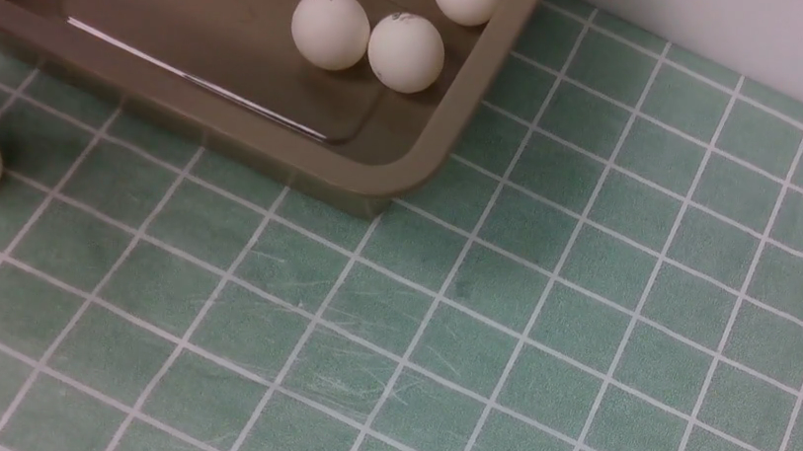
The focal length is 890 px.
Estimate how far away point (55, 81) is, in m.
0.462
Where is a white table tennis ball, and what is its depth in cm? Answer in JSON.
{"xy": [328, 20], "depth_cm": 45.5}
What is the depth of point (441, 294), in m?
0.454
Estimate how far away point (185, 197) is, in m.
0.450
